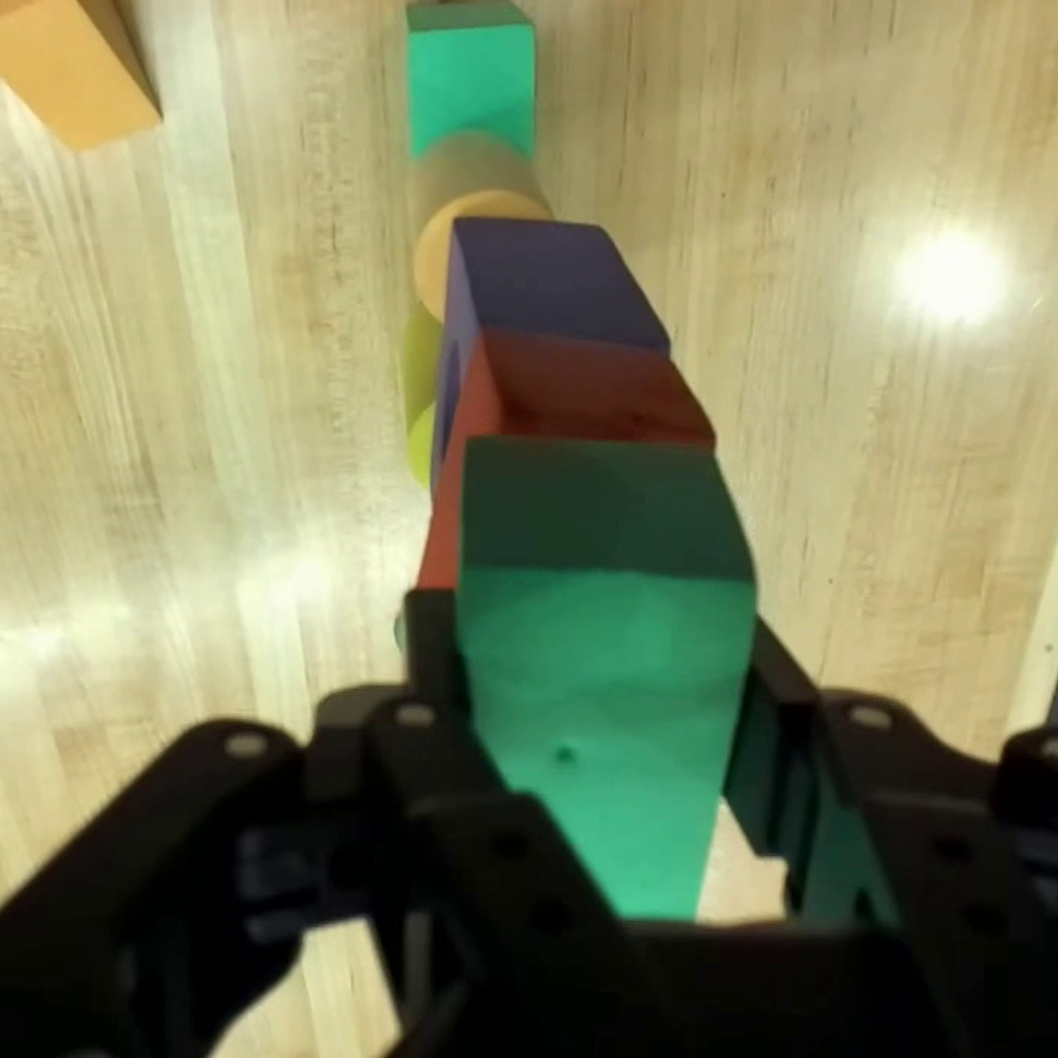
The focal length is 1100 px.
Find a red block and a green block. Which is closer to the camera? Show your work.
Red block: at (552, 386), depth ≈ 18.5 cm
Green block: at (478, 103), depth ≈ 32.8 cm
Comparison: 18.5 < 32.8
Answer: red block
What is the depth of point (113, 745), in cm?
55.9
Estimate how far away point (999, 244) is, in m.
0.43
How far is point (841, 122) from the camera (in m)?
0.41
